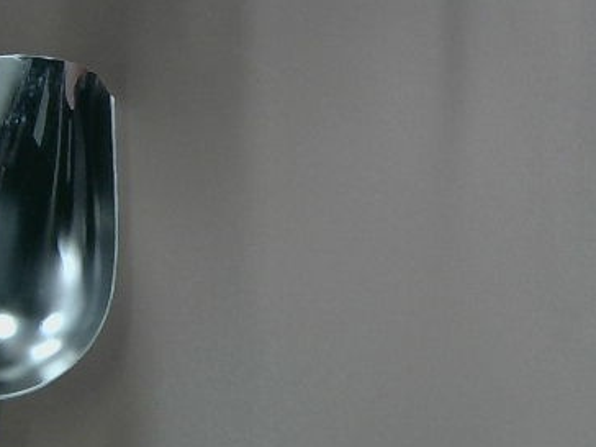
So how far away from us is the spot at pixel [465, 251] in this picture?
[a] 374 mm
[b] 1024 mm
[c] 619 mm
[a] 374 mm
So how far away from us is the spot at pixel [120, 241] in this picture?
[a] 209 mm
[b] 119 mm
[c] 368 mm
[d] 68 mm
[c] 368 mm
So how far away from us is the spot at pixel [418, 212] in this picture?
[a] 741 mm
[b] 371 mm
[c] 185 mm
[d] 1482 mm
[b] 371 mm
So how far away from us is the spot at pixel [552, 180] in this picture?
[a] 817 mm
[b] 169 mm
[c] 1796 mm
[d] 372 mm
[d] 372 mm
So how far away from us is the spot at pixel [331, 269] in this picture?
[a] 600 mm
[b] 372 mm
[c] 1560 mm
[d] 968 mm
[b] 372 mm
